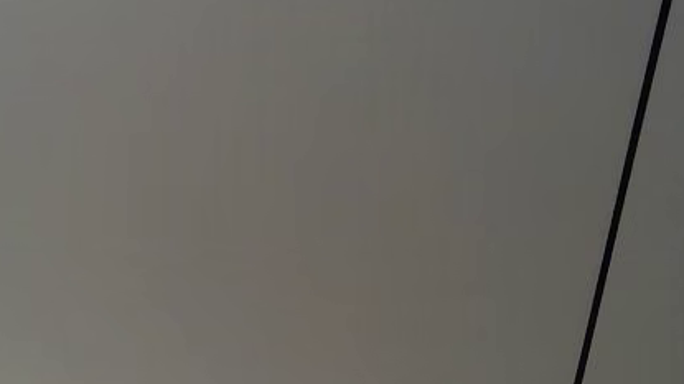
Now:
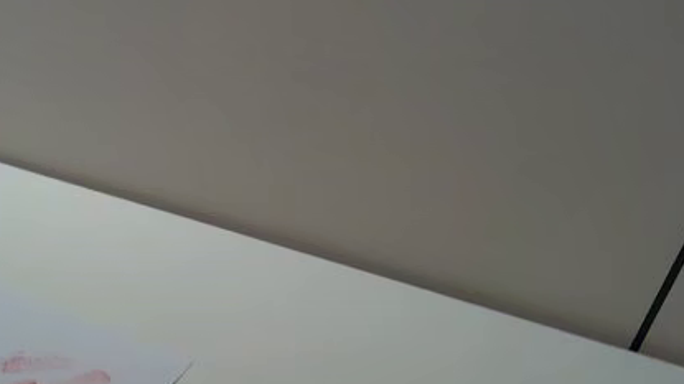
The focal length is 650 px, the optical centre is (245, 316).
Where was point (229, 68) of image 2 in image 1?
[179, 336]
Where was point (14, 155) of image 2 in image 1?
out of view
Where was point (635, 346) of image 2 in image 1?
out of view
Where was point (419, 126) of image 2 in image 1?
[339, 376]
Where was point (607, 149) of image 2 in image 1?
out of view
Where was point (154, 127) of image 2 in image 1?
out of view
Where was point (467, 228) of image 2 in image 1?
out of view
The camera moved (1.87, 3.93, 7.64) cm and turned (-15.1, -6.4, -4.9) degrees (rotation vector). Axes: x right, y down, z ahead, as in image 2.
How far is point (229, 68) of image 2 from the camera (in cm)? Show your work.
Same point in image 1: (179, 336)
Lens distortion: small
With the camera's turn undone = (179, 336) rotated by (15.1, 6.4, 4.9) degrees = (257, 160)
Disparity in y = 160 - 68 = 92 px
Pixels from centre = 160 - 316 = -156 px
Depth = (focal length * move down - pixels from centre * move ahead) / disparity = (650 * 3.93 - (-156) * 7.64) / 92 = (2554.5 - (-1191.84)) / 92 = 3746.34 / 92 = 40.7 cm
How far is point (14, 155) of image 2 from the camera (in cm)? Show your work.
Same point in image 1: out of view, so can't triangulate
Depth ~ 50.4 cm
